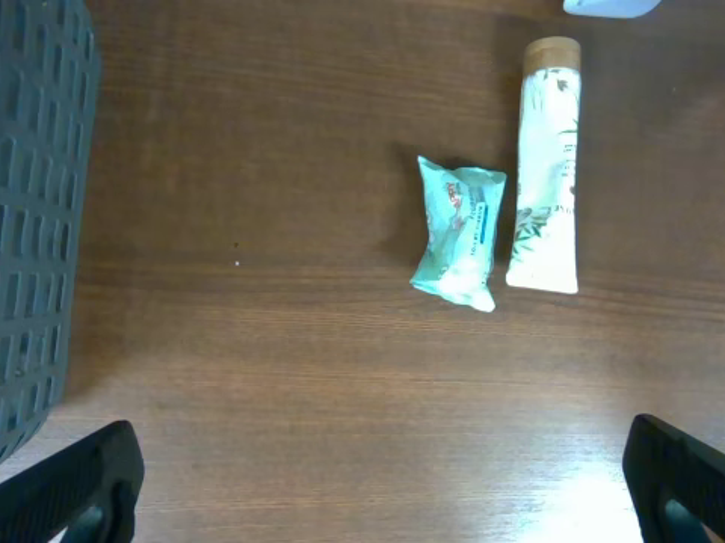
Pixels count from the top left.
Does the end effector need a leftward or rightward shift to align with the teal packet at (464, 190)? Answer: Right.
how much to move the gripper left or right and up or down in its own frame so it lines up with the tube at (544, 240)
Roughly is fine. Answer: Right 13 centimeters, down 8 centimeters.
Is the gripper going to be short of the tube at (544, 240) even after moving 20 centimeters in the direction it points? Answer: Yes.
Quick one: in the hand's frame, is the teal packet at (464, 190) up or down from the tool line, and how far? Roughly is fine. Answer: Down 4 centimeters.
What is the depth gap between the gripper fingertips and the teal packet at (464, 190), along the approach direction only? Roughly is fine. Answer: 32 centimeters.
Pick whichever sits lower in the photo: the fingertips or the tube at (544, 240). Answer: The fingertips.
